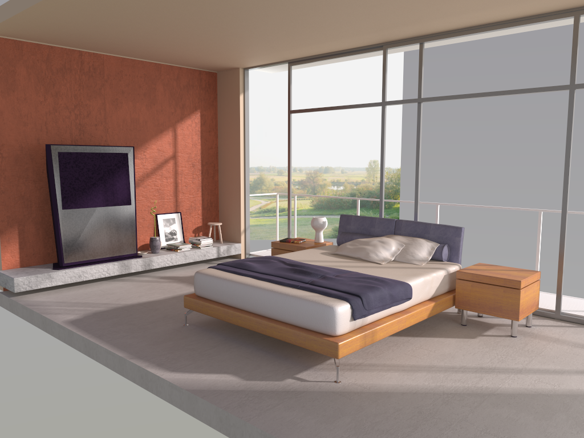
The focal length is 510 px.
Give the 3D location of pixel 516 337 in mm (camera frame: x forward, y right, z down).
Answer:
(4794, 2127, 1122)

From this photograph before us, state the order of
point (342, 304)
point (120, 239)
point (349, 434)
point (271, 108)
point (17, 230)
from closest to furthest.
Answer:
point (349, 434), point (342, 304), point (17, 230), point (120, 239), point (271, 108)

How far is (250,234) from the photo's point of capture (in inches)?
1008

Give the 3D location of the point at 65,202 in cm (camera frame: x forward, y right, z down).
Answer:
(647, -289, -22)

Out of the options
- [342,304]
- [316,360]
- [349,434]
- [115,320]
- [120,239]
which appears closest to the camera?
[349,434]

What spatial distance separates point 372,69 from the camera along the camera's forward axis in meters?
25.5

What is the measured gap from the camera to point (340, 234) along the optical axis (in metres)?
6.44

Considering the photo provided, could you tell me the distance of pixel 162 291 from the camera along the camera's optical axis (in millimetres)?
6423

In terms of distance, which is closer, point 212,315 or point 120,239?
point 212,315

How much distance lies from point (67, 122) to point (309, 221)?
770 inches

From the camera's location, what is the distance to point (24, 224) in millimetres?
6535

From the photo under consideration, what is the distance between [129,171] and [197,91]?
2.02 metres

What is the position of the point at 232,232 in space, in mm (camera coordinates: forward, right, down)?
(8664, -1021, 230)

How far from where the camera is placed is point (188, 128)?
827cm

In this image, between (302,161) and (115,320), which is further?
(302,161)

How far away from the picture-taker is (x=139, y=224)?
7749mm

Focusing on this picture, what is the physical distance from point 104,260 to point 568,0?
6.19m

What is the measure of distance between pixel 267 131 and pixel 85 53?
1837 cm

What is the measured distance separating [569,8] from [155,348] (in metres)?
5.13

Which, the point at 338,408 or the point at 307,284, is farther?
the point at 307,284

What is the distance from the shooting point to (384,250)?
5.56 meters

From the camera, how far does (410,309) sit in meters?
4.63

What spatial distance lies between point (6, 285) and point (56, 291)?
565 mm
